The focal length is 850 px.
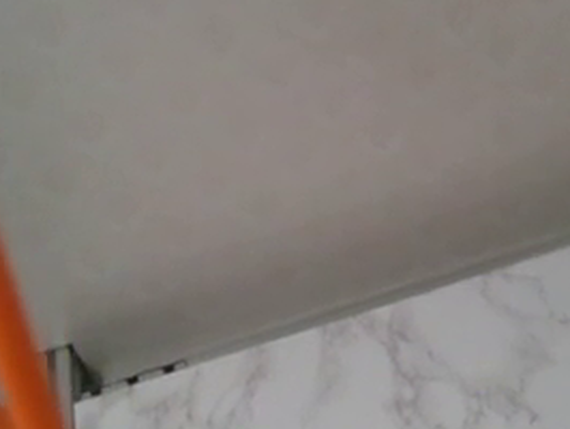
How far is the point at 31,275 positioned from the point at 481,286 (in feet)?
1.122

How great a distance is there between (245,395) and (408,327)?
0.132 meters

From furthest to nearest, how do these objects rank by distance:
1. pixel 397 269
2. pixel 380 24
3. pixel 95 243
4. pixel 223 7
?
1. pixel 397 269
2. pixel 95 243
3. pixel 380 24
4. pixel 223 7

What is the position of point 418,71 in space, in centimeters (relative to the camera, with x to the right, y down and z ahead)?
(9.7, -10.2, 61.5)

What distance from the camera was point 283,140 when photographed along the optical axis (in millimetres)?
619

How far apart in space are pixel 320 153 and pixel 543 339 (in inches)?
8.30

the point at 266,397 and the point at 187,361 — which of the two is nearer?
the point at 266,397

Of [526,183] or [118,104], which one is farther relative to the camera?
[526,183]

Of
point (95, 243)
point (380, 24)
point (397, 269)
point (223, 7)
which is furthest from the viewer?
point (397, 269)

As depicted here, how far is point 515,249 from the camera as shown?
2.375ft

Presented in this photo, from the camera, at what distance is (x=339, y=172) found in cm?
64.8

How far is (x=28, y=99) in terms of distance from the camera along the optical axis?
55.5 cm

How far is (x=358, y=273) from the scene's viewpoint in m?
0.711

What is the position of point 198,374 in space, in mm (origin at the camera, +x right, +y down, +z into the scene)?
(-65, 121, 634)

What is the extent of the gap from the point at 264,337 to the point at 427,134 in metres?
0.212

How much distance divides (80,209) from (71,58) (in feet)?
0.382

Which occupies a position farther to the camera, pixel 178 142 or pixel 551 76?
pixel 551 76

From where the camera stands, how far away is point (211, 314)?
698mm

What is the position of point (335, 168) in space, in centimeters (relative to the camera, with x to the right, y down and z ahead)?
(3.8, -3.4, 64.6)

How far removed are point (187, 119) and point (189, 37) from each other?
0.195 ft

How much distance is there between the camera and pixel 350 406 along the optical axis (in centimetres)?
58.1

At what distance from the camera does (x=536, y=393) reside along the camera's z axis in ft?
1.829

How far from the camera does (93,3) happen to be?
52.8 centimetres
